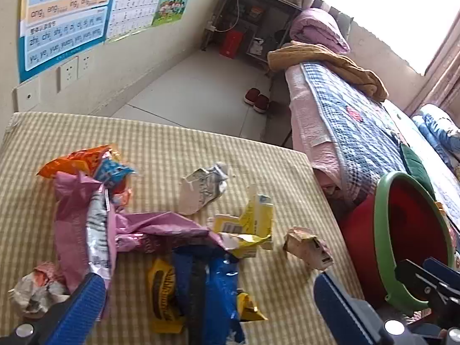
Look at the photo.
[request] check: width of the small pinkish ball at column 308, row 247 < 5.2cm?
[reply] yes
[request] Quick one: the worktop or the long pink wrapper, which is farther out from the camera?
[reply] the worktop
